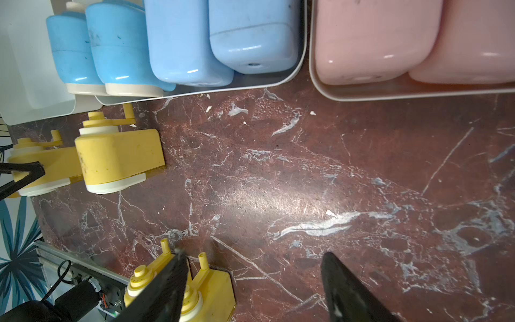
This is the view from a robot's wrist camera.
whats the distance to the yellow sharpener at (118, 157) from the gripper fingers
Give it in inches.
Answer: Roughly 8 in.
